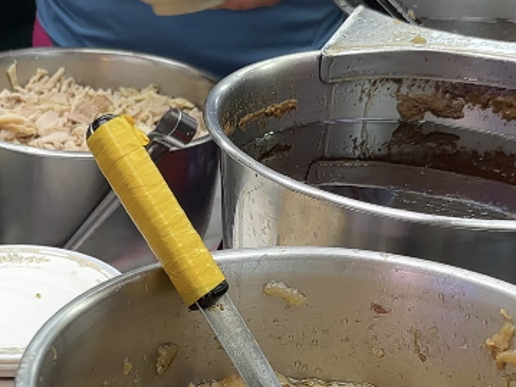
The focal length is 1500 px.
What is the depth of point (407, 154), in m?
1.043
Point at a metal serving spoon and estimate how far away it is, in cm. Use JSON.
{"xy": [194, 268], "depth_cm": 78.1}
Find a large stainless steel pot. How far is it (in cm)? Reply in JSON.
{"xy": [434, 148], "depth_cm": 104.1}
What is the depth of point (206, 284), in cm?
78.2
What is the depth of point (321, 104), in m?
1.048
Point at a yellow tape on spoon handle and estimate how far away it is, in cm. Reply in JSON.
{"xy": [154, 209], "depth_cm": 77.5}
